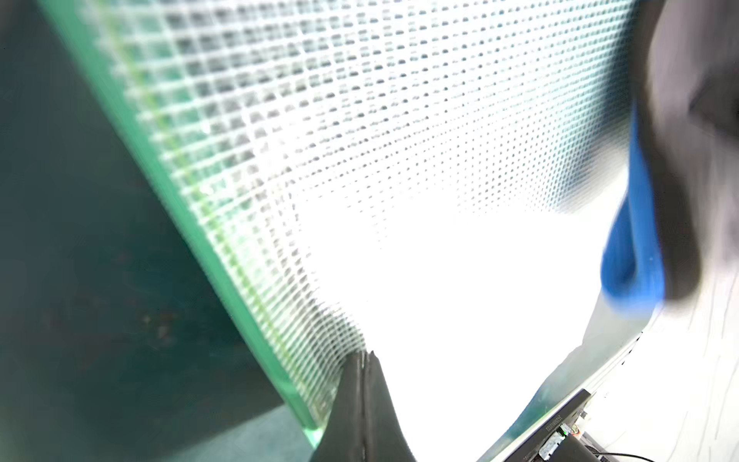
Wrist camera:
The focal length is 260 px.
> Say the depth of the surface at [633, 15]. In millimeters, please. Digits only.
90
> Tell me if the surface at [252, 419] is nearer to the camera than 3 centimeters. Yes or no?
No
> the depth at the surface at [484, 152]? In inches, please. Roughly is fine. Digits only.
3
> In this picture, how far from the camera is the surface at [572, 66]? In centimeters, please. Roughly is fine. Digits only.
9
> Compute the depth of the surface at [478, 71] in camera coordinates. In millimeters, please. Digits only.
71
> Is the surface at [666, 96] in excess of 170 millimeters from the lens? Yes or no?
No
